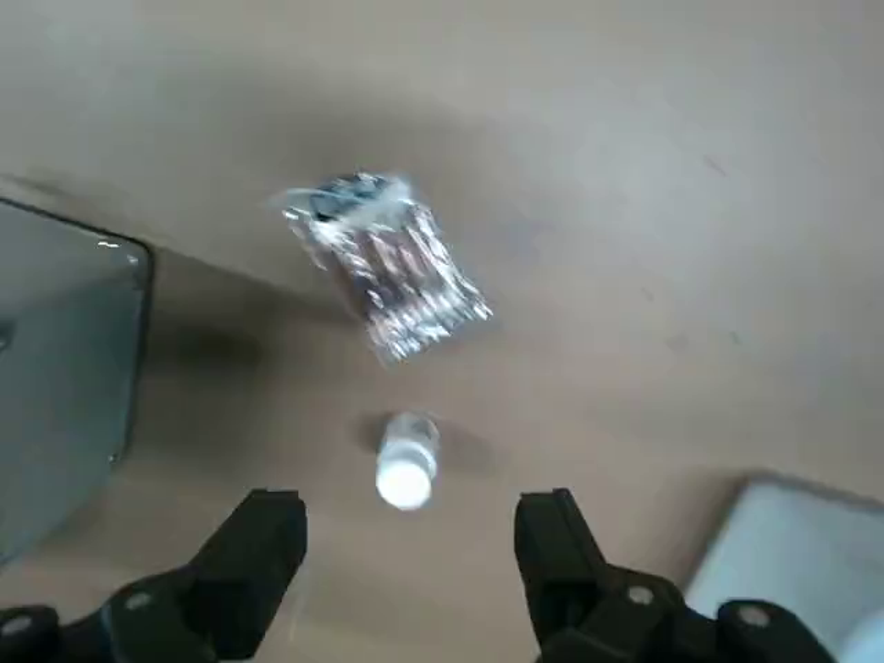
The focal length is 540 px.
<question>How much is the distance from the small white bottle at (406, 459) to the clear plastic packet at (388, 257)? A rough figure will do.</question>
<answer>I get 118 mm.</answer>
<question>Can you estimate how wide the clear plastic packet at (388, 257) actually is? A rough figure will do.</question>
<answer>That'd be about 68 mm.</answer>
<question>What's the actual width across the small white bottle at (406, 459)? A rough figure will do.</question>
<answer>34 mm</answer>
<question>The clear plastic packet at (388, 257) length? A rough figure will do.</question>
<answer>It comes to about 114 mm.</answer>
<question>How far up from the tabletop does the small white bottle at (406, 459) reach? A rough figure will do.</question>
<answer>I'd say 63 mm.</answer>
